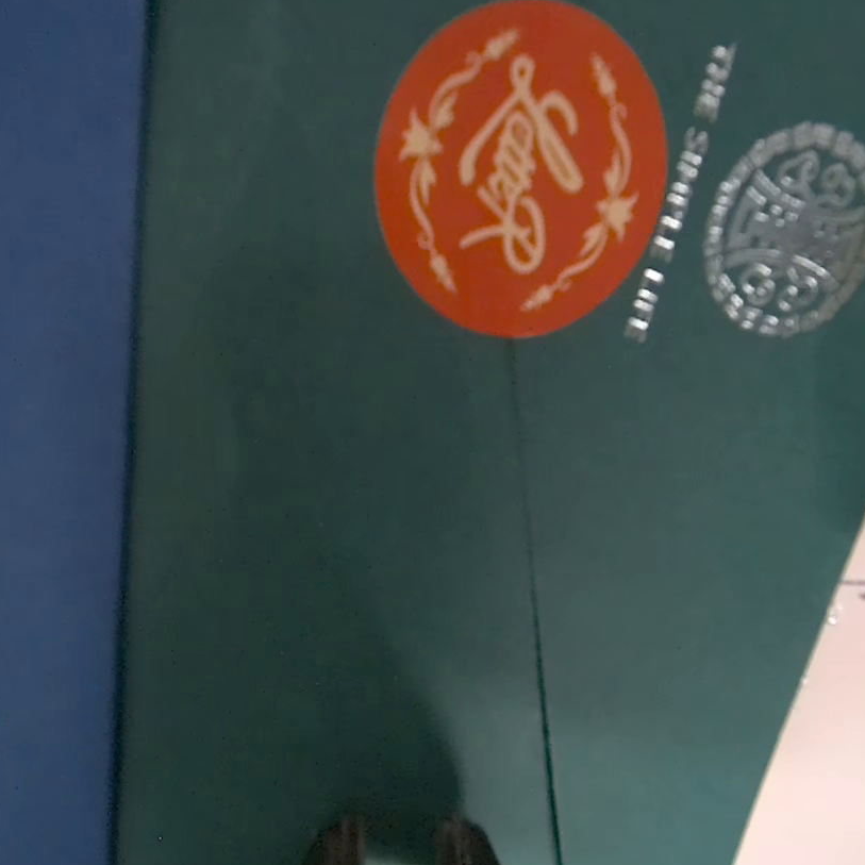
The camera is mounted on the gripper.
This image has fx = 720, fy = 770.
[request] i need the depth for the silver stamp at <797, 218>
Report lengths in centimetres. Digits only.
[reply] 8.1
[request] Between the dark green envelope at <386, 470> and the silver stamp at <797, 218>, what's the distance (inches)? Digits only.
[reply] 2.1
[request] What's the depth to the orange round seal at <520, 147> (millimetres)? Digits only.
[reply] 75
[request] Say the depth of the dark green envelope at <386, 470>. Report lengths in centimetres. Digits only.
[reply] 8.1
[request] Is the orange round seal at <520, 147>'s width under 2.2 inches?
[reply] Yes
